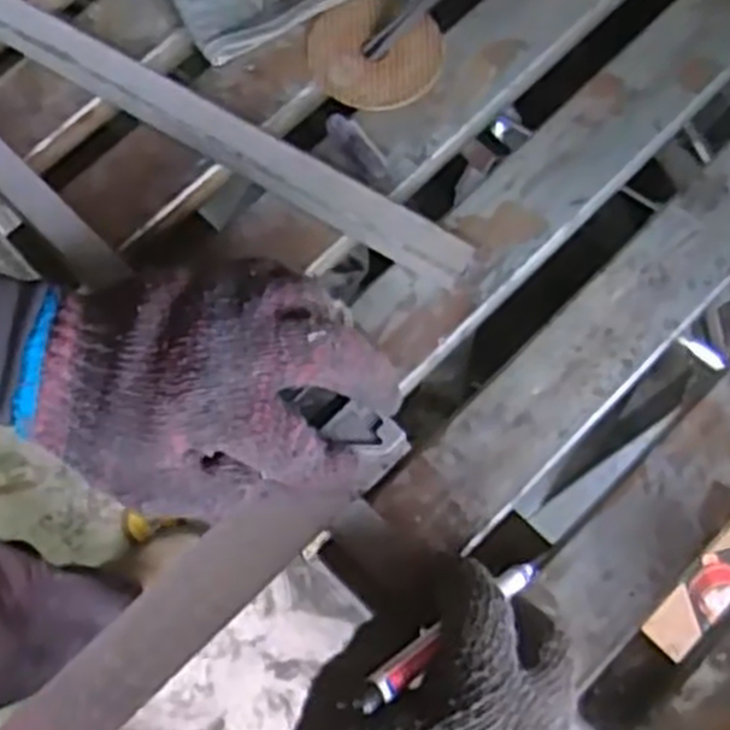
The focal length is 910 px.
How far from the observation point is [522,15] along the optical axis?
511 millimetres

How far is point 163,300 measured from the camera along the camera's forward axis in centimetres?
38.0

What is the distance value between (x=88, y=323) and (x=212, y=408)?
0.071 meters

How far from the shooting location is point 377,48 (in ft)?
1.649

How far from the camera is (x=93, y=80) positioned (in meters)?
0.475

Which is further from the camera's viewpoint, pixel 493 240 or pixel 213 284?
pixel 493 240

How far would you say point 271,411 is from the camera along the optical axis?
36.7cm

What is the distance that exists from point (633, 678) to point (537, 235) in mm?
219

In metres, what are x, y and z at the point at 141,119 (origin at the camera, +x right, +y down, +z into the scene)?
(-0.119, -0.130, 0.481)

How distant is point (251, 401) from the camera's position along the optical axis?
1.191ft

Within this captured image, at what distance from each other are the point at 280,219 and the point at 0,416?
0.579 ft

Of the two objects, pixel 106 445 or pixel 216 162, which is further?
pixel 216 162

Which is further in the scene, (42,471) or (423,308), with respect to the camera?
(42,471)

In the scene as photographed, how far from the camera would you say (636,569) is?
0.419 meters

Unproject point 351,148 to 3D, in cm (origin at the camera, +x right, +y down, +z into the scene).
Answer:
(-0.8, -11.2, 48.0)

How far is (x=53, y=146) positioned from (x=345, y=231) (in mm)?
168

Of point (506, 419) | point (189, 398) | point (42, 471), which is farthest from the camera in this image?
point (42, 471)

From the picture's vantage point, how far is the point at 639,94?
497 millimetres

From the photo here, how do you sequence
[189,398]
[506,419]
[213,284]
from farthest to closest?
[506,419] > [213,284] > [189,398]

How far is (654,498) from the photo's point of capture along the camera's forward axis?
16.99 inches

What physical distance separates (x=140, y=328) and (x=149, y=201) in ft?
0.429

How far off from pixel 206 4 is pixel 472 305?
22.2 centimetres

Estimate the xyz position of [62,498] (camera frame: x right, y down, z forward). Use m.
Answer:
(-0.425, 0.186, 1.250)
